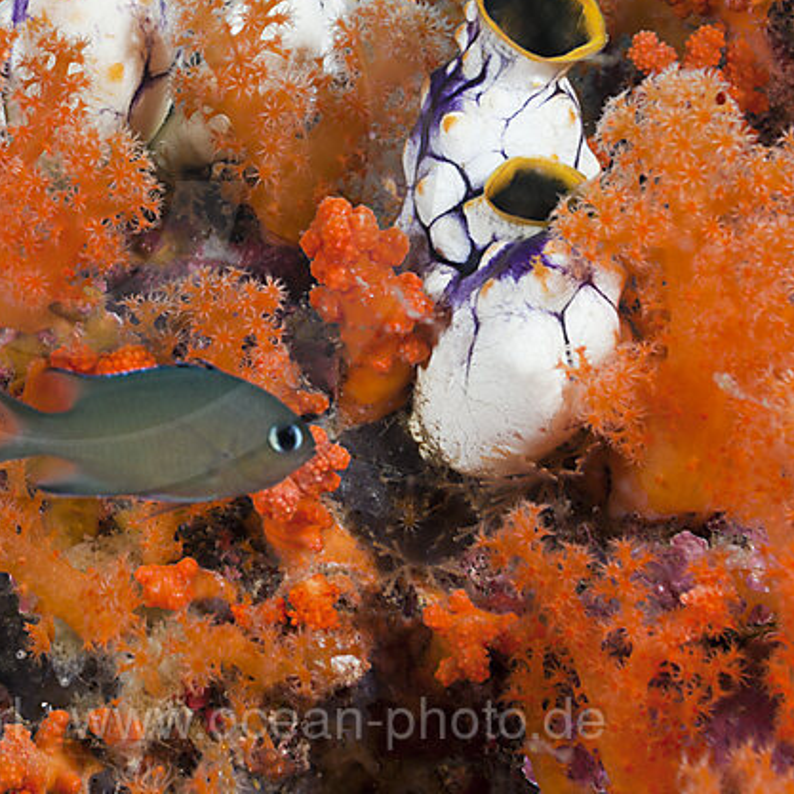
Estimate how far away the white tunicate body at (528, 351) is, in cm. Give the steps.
Edge pixels: (564, 242), (458, 471)
Real size: about 4.6 cm
Size in pixels = sqrt((564 - 458)^2 + (471 - 242)^2) = 252 px
Focal length: about 3390 px
Depth = focal length * real size / size in pixels = 3390 * 4.6 / 252 = 61.9 cm
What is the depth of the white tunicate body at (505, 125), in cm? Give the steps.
Edge pixels: (571, 66), (425, 283)
Real size: about 4.9 cm
Size in pixels = sqrt((571 - 425)^2 + (283 - 66)^2) = 262 px
Depth = focal length * real size / size in pixels = 3390 * 4.9 / 262 = 63.4 cm
